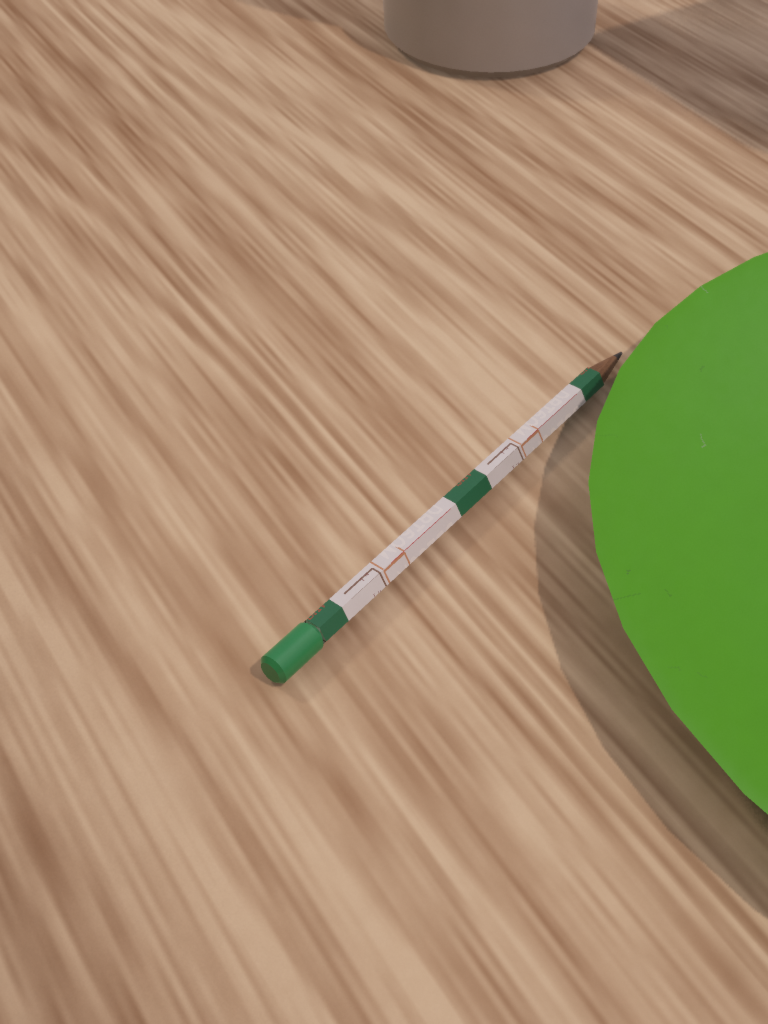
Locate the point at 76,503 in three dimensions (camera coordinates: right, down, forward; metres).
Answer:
(-0.073, -0.002, 0.314)

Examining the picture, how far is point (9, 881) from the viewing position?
24.4 centimetres

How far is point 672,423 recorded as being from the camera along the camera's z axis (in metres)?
0.309

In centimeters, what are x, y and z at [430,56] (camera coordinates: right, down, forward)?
(1.6, -15.9, 46.0)

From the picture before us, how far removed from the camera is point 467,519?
309mm

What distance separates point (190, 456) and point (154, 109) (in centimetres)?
17.7

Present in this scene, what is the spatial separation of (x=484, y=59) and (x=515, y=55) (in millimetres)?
11

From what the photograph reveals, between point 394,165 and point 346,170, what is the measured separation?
16mm

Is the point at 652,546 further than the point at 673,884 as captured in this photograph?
Yes

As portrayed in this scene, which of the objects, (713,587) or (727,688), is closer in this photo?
(727,688)

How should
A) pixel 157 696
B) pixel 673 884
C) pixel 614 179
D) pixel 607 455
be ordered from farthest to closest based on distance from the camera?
pixel 614 179 → pixel 607 455 → pixel 157 696 → pixel 673 884

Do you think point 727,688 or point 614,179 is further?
point 614,179

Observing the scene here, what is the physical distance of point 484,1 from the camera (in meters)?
0.440

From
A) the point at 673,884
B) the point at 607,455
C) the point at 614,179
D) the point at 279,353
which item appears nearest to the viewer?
the point at 673,884

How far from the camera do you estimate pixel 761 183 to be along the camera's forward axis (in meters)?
0.412

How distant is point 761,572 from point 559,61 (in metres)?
0.247

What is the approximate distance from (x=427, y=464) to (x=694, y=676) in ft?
0.312

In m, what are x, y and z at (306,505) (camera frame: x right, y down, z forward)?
(-0.018, -0.002, 0.313)

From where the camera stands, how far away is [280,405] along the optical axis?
339 mm

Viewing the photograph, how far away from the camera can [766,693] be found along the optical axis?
0.255 m

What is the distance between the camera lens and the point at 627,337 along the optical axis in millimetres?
357

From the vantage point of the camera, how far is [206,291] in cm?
37.4

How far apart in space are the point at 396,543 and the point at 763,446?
0.301ft
